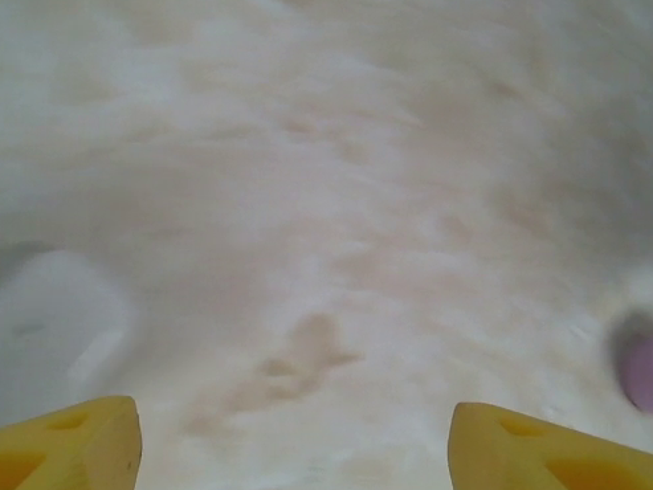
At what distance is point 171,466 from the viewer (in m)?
0.18

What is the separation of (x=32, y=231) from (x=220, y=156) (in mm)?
83

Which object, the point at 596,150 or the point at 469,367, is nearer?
the point at 469,367

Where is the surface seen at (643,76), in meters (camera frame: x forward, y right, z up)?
(0.411, 0.242, 0.130)

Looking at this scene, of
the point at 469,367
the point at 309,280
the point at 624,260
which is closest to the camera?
the point at 309,280

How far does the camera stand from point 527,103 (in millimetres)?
338

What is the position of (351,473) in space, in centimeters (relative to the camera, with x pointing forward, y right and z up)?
(20.9, 1.0, -9.1)

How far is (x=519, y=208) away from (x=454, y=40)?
0.376 ft

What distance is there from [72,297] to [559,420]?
0.757 ft

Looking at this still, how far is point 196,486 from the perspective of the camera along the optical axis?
7.20 inches

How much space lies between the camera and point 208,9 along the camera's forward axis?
254 mm

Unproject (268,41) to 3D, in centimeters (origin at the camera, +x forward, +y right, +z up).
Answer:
(26.4, -3.0, 10.4)

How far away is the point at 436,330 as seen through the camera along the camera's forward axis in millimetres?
250

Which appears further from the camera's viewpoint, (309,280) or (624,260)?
(624,260)

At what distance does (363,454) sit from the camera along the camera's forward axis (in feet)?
0.70

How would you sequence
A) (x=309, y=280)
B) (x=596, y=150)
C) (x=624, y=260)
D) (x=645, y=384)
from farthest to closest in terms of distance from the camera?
(x=596, y=150) > (x=624, y=260) > (x=645, y=384) > (x=309, y=280)

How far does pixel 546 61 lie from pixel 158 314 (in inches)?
12.26

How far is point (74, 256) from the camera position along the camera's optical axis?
7.44 inches

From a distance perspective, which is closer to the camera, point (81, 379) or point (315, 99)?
point (81, 379)

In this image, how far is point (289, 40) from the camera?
27.0 centimetres

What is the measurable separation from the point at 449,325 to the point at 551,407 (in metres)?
0.07

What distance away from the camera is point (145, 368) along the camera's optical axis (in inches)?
7.40

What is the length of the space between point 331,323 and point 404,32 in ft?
0.61
